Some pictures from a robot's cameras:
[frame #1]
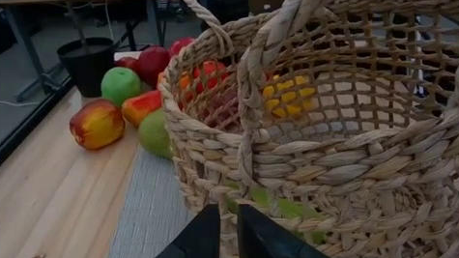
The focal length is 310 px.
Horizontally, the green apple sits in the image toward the left.
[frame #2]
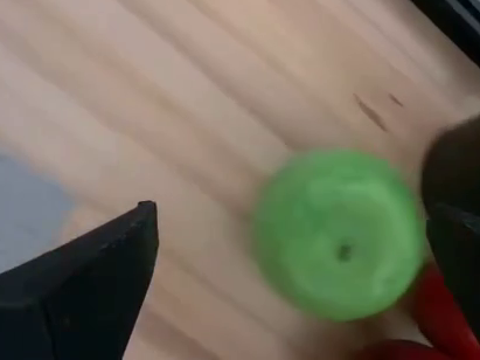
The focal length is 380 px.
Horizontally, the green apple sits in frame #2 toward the right.
